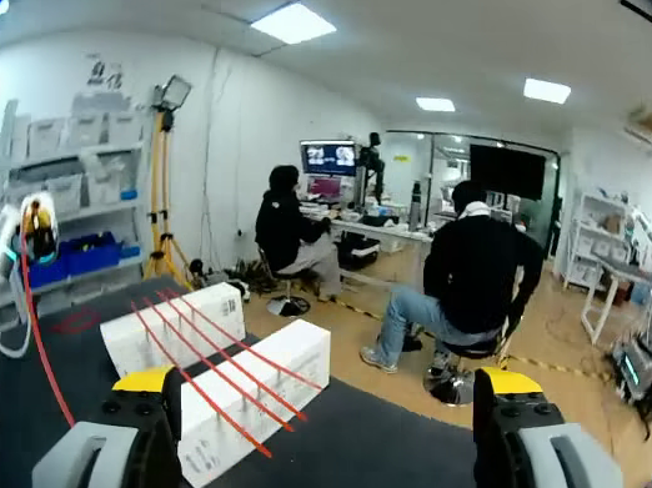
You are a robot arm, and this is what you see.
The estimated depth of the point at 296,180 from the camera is 1.91 m.
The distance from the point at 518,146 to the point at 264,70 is 5.21 m.
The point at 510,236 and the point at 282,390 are 1.11 m apart.
